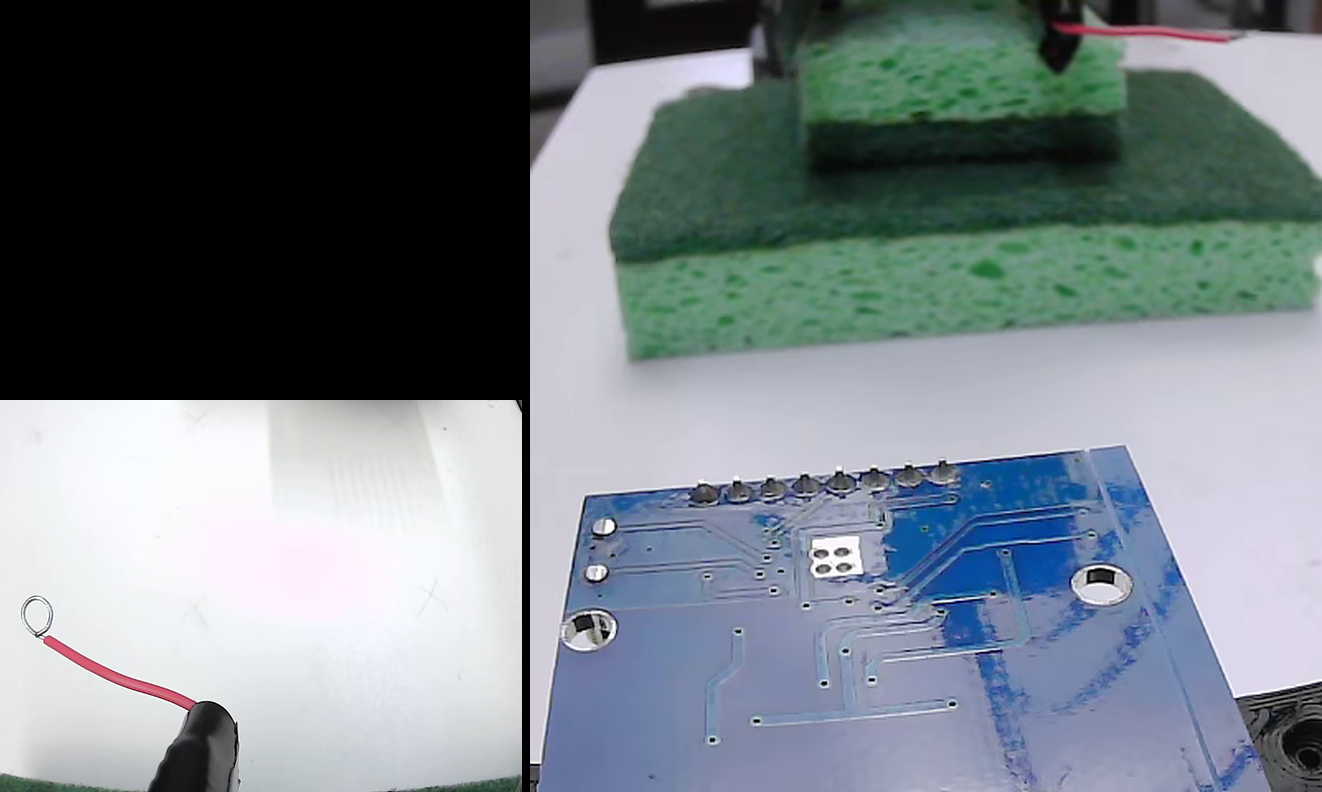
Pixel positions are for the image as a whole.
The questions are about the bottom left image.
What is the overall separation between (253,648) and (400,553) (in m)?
0.084

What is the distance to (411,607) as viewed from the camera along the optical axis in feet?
0.836

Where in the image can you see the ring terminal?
(37,616)

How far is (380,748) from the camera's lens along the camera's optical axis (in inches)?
9.02

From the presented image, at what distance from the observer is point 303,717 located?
0.771ft

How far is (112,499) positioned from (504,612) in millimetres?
206

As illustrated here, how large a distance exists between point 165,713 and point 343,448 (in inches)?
6.51

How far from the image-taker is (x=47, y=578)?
0.852 feet

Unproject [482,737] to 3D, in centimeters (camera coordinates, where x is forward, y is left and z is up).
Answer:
(22.9, -9.3, -6.3)

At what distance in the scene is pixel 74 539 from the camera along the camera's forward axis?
0.269 metres

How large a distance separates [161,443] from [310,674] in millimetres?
151

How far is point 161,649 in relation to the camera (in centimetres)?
24.6

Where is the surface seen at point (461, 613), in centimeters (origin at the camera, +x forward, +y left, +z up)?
(25.3, -8.8, -0.7)

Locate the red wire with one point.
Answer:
(118, 679)

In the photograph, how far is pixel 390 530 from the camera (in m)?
0.271

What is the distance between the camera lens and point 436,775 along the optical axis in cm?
22.3
